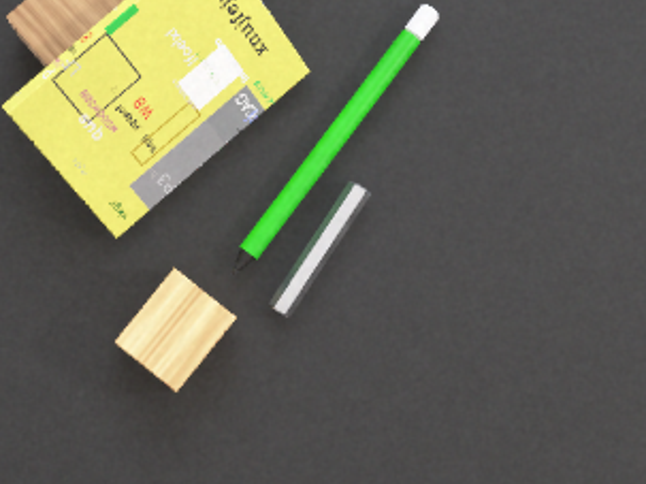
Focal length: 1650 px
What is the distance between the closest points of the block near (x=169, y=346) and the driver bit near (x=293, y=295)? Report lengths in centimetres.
1.4 cm
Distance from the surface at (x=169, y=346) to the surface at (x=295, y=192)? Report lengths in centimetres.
7.7 cm
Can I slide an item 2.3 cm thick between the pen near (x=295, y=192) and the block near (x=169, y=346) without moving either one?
no
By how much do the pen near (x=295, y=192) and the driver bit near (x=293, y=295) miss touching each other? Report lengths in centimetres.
1.0 cm
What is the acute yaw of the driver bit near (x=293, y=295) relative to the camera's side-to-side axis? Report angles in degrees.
57 deg
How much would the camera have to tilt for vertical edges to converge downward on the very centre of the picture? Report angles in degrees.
5 deg
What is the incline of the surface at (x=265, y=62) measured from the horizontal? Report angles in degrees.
38 deg
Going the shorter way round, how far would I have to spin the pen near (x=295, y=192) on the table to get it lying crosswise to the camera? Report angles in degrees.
53 deg
